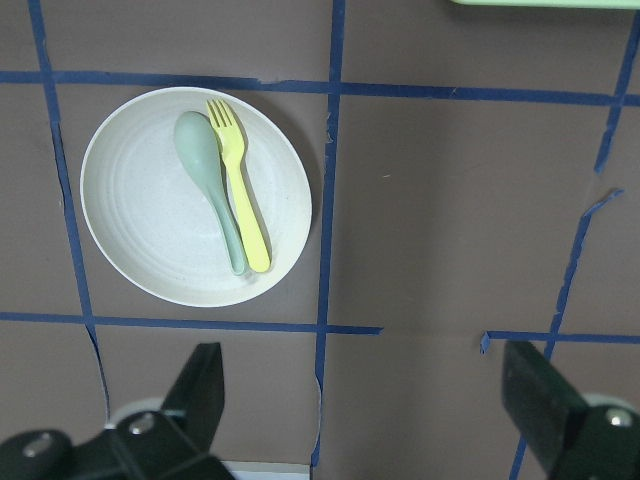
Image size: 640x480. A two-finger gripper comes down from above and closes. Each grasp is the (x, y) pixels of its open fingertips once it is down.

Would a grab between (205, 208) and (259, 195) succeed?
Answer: Yes

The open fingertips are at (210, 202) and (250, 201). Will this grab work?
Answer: No

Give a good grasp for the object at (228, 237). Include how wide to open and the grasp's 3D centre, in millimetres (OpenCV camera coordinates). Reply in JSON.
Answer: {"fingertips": [[187, 195], [263, 185]], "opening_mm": 70, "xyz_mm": [-93, -43, 421]}

